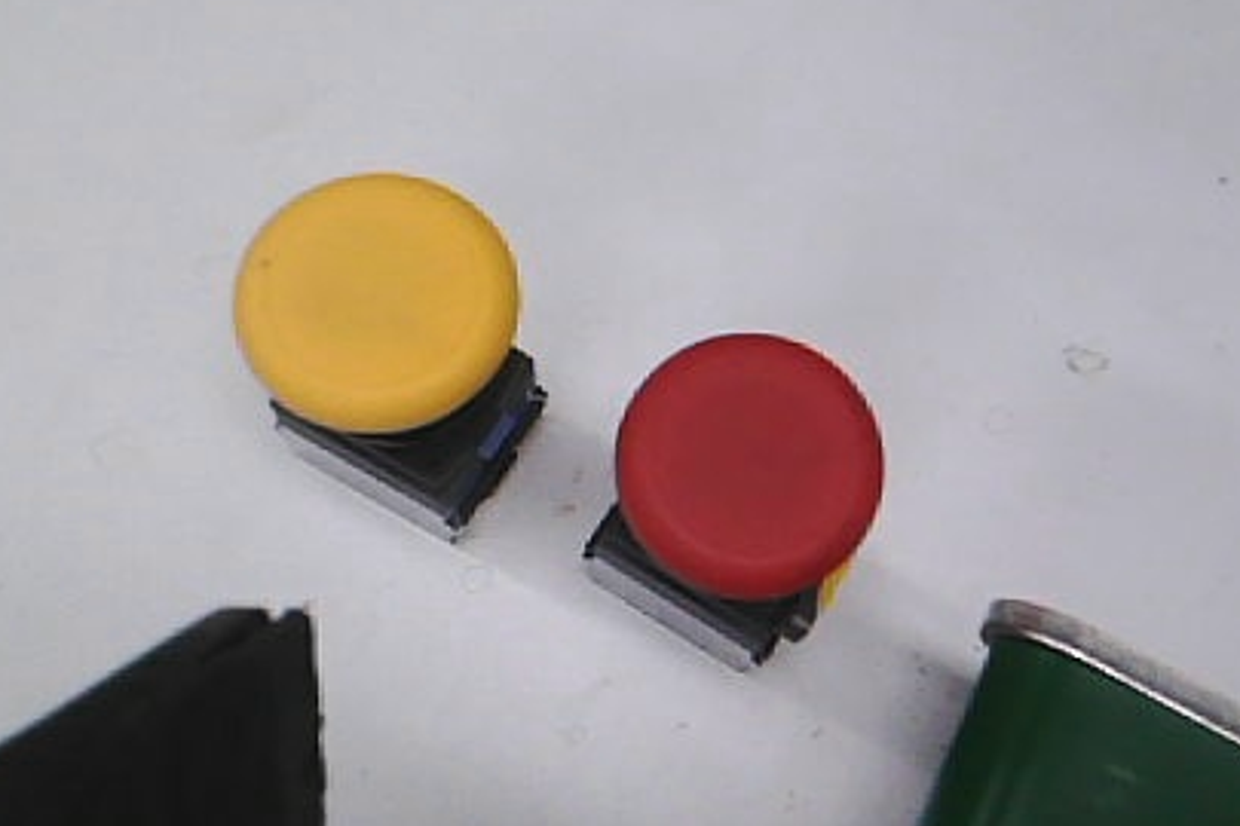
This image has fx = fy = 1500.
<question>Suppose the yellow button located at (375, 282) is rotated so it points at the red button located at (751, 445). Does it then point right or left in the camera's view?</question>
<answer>right</answer>
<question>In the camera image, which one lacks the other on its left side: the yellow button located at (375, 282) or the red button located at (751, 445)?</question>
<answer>the yellow button</answer>
